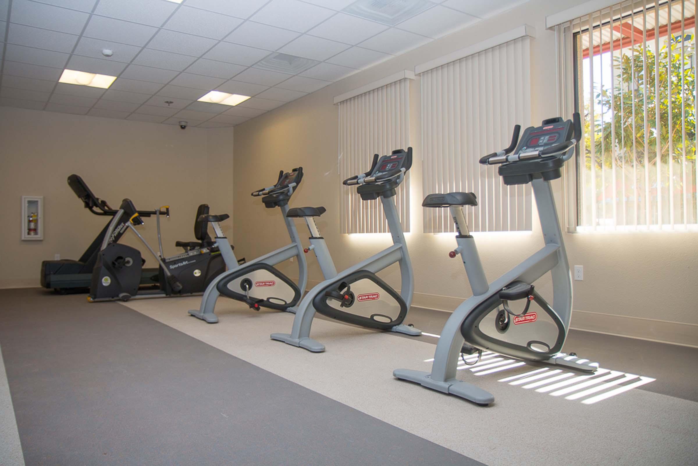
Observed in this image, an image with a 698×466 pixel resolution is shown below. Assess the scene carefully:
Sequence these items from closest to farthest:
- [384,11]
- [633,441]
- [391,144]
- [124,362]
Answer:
[633,441]
[124,362]
[384,11]
[391,144]

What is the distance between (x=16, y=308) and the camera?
17.7 feet

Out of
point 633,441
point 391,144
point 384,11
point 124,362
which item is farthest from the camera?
point 391,144

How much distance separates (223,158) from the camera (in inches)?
360

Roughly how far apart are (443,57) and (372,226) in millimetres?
2044

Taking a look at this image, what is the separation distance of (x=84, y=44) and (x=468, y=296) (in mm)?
4697

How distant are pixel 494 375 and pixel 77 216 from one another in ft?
24.6

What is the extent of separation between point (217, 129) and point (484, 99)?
230 inches

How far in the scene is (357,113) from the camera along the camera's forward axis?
6.25 m

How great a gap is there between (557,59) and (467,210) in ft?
4.95

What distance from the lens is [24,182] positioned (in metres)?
7.64

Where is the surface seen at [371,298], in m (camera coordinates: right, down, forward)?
(0.17, 0.50, 3.81)

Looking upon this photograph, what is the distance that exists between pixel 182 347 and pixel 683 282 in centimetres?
349

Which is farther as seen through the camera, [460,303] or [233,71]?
[233,71]

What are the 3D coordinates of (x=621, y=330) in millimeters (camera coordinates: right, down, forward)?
(2040, 727, 3723)

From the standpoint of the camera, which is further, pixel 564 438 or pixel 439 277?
pixel 439 277

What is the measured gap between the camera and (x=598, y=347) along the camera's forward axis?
3.34 metres

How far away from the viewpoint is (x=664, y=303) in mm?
3494

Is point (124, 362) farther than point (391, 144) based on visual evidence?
No

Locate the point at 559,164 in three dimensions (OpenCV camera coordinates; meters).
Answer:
(1.08, -0.35, 2.54)

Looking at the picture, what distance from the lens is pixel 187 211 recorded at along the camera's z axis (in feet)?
29.5

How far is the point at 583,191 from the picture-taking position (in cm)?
390

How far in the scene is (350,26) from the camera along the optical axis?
4.81 meters
